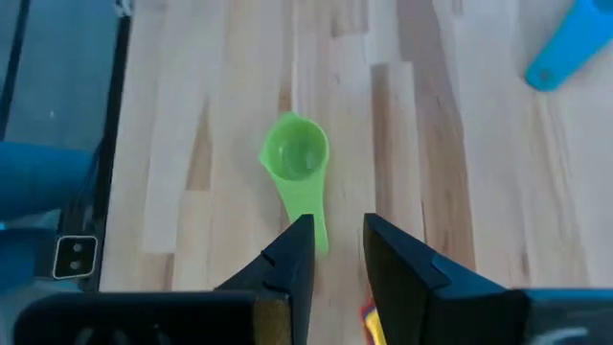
<question>I need the distance between the fingertips and the green measuring cup.</question>
<answer>22.5 centimetres.</answer>
